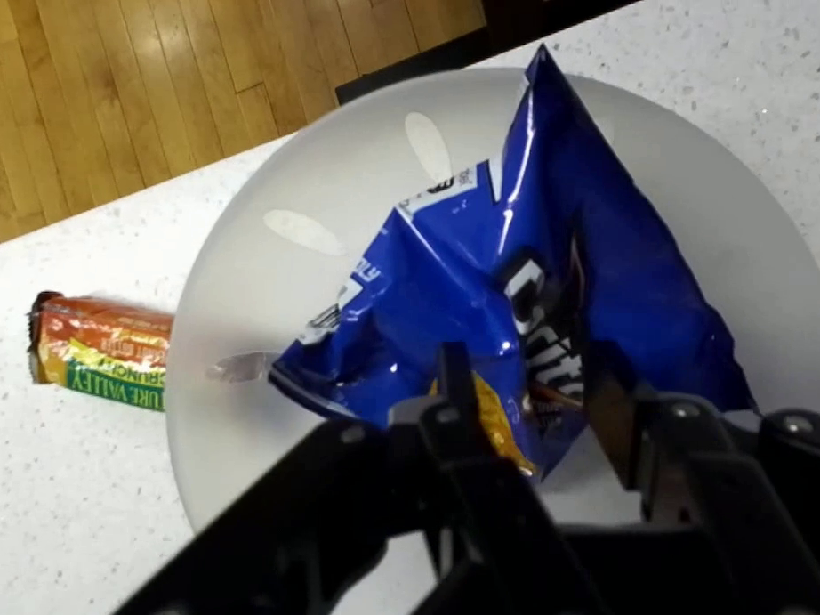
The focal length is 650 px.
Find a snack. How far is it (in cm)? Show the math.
Location: (98, 339)
Edge pixels: (89, 393), (109, 301)
Apparent size = sqrt((109 - 89)^2 + (393 - 301)^2) = 94 px
True size ≈ 4.3 cm
Depth = focal length * true size / apparent size = 650 * 4.3 / 94 = 29.7 cm
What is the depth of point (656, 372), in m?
0.15
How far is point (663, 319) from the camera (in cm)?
14.8
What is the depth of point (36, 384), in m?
0.30
